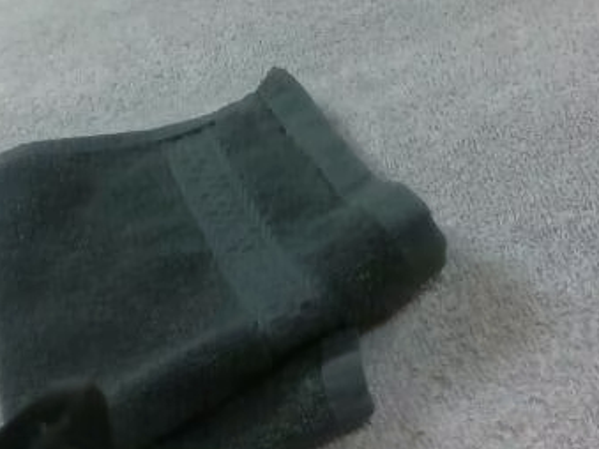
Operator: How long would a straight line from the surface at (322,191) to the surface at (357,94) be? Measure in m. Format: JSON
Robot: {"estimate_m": 0.096}
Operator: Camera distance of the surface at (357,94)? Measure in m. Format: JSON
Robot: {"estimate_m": 0.451}
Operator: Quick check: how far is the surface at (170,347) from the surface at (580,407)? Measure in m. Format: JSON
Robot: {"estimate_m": 0.129}
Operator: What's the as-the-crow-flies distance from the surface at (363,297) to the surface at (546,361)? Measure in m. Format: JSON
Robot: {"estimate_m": 0.063}
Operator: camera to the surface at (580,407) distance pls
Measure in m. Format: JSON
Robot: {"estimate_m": 0.336}
